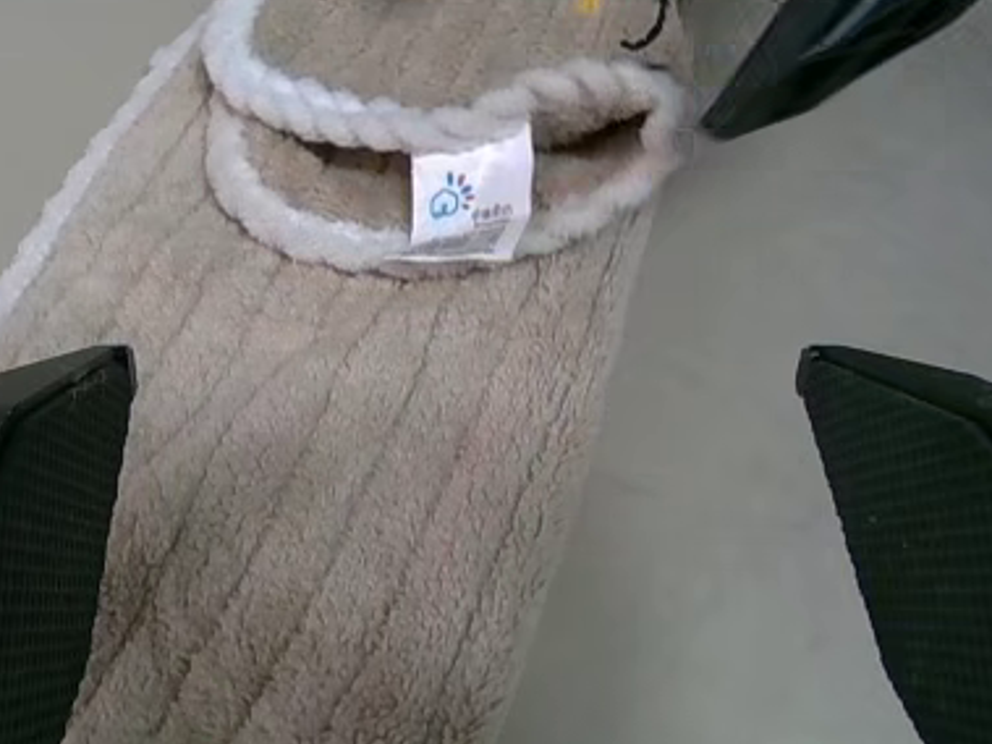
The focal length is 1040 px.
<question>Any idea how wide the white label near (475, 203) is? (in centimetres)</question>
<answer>About 2.2 cm.</answer>
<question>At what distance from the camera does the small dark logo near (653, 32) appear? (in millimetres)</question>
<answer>About 234 mm.</answer>
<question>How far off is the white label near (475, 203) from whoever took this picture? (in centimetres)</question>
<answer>About 19.6 cm.</answer>
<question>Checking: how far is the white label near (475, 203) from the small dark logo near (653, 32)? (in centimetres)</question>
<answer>About 7.3 cm.</answer>
